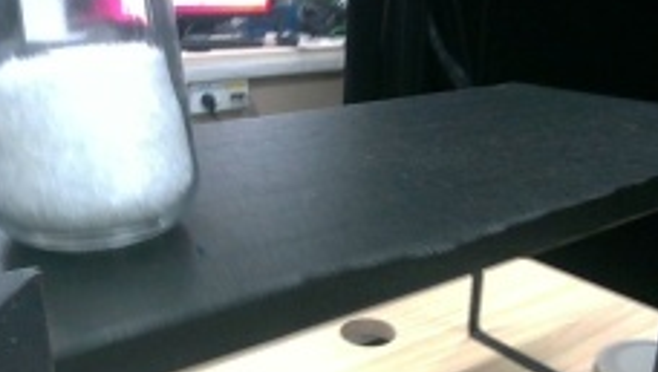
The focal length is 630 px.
What is the range offset of the spot at (x=466, y=1) behind the spot at (x=67, y=64)? Answer in meters. Just the number.
1.23
How far away does the spot at (x=249, y=10) sit from the point where this was shot? Answer in meters. Just the number.
2.06
From where the camera sits, does the spot at (x=290, y=36) lie nearer than the spot at (x=56, y=183)?
no
